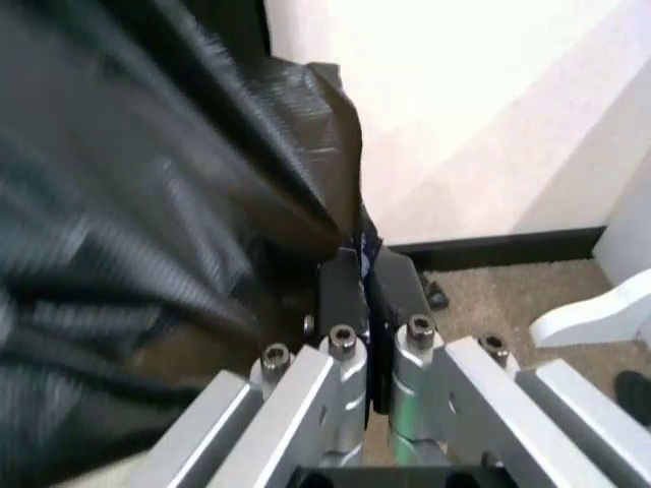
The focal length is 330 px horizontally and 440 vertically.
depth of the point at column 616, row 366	18.6 in
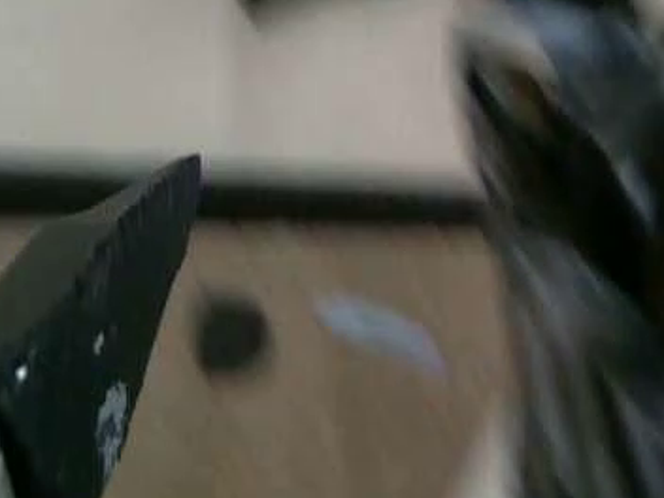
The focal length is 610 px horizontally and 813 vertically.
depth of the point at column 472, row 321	23.8 in
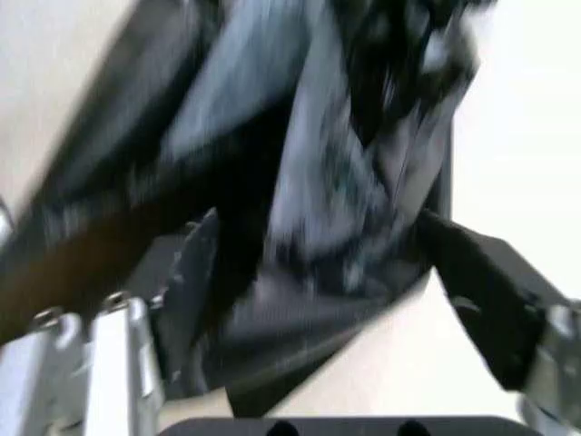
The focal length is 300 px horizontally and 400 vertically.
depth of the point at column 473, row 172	11.9 in
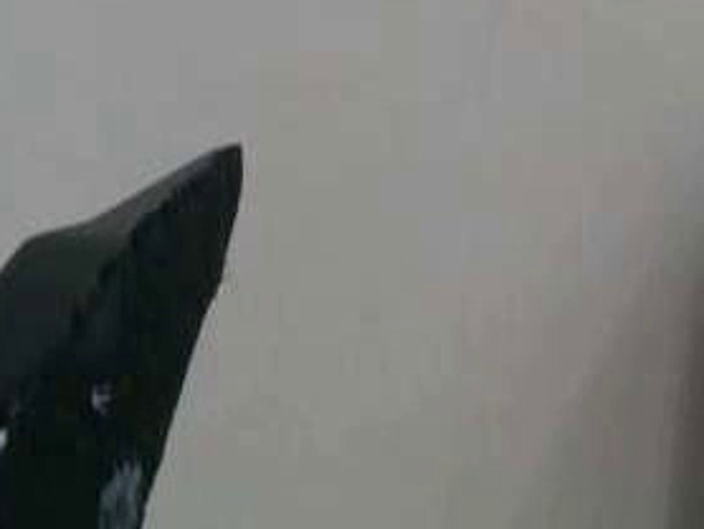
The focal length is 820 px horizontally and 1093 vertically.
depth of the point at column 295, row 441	16.8 in
